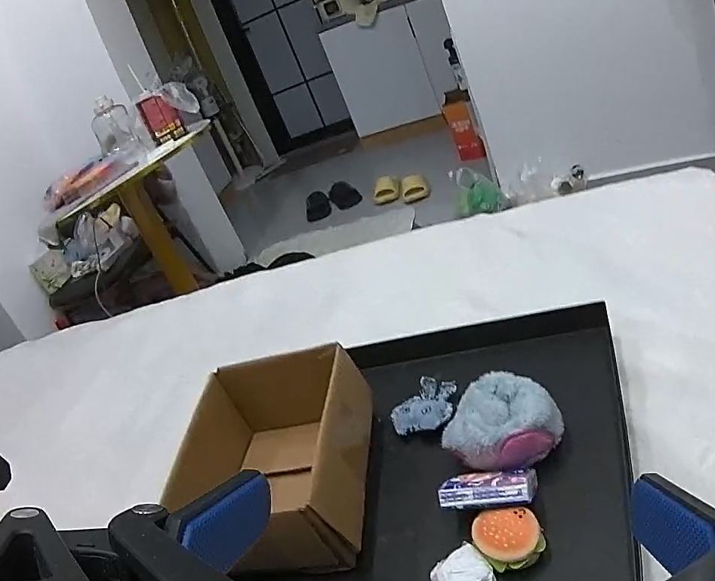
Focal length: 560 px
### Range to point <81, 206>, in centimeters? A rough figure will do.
126 cm

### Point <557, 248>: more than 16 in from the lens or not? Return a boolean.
true

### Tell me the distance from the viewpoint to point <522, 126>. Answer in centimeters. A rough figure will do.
169 cm

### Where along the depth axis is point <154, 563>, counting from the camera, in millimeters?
72 mm

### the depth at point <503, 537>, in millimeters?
375 mm

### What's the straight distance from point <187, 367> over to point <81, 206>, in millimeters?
650 mm

